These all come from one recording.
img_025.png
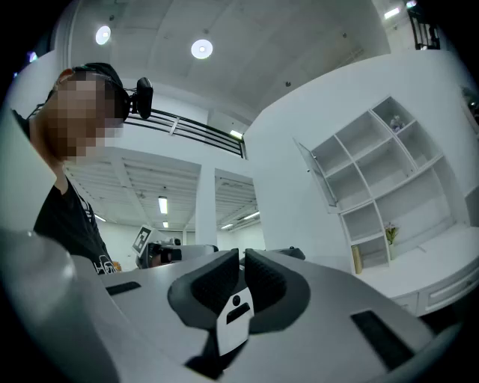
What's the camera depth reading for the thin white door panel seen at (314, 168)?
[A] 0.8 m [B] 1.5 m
[A] 0.8 m
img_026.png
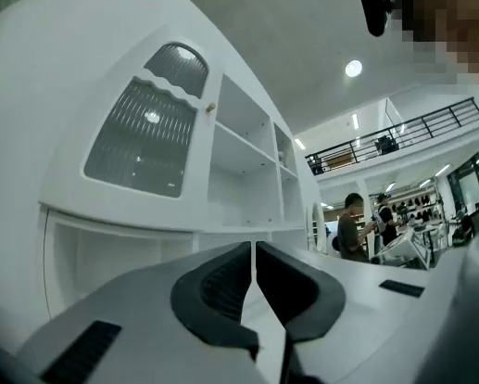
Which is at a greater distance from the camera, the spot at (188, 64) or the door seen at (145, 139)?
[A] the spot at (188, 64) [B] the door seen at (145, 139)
[A] the spot at (188, 64)
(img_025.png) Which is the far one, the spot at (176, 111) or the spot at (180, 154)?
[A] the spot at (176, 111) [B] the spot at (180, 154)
[A] the spot at (176, 111)
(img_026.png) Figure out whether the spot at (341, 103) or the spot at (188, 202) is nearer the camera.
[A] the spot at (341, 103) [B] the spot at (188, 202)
[B] the spot at (188, 202)
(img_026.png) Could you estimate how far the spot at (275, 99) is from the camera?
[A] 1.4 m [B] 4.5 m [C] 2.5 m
[B] 4.5 m
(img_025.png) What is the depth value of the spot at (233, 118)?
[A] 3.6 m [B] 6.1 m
[A] 3.6 m
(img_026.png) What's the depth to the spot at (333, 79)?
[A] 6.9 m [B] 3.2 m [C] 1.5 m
[B] 3.2 m
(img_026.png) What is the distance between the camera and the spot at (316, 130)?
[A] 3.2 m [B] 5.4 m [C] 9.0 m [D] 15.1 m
[B] 5.4 m
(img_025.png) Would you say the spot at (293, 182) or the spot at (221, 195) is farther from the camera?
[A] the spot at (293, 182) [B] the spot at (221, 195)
[B] the spot at (221, 195)
